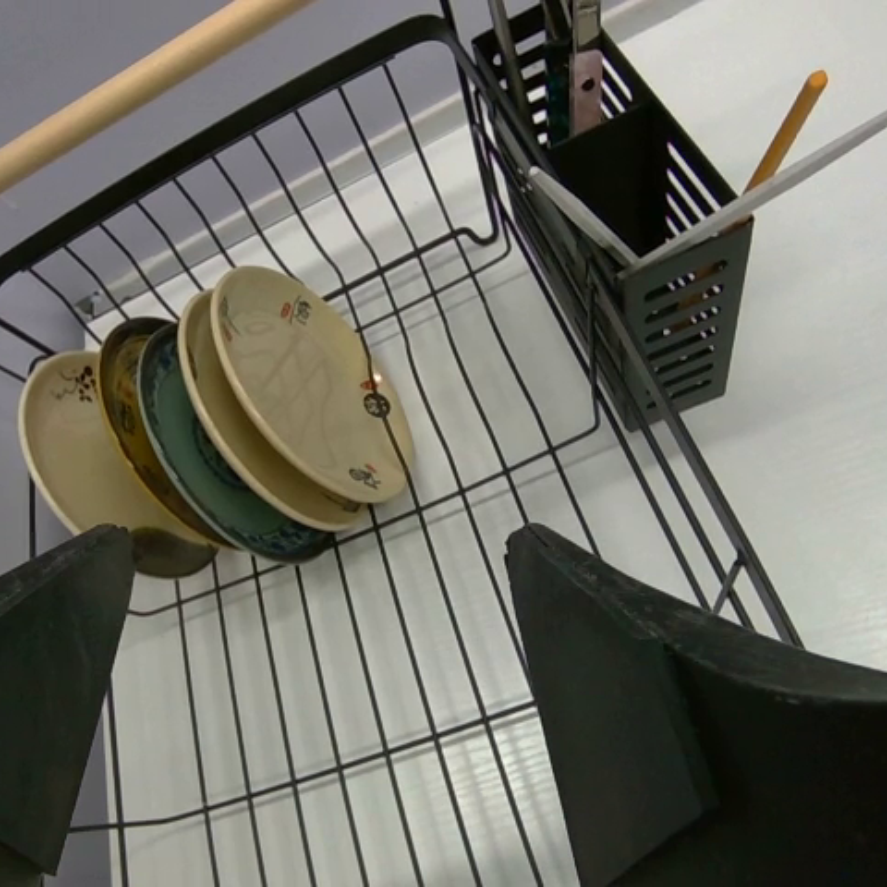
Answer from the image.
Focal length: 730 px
In this image, the white stick located at x=795, y=174 sits on the gripper's right.
The dish rack located at x=324, y=721 lies roughly 27.6 cm from the fingertips.
The camera is separated from the white stick located at x=795, y=174 by 21.0 cm.
